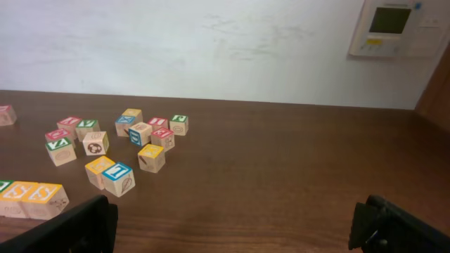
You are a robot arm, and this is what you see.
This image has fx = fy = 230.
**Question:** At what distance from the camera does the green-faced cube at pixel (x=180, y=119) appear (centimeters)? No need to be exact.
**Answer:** Estimated at 45 centimeters.

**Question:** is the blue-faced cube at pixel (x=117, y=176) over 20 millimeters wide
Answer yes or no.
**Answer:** Yes

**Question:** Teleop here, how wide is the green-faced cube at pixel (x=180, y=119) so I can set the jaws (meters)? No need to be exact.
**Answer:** Around 0.03 meters, I'd say.

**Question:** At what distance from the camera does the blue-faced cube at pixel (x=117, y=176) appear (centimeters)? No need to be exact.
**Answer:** Roughly 31 centimeters from the viewpoint.

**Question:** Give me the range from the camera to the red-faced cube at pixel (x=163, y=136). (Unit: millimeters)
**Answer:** Roughly 394 millimeters.

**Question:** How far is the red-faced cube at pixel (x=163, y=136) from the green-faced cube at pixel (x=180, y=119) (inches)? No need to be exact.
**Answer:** approx 3 inches

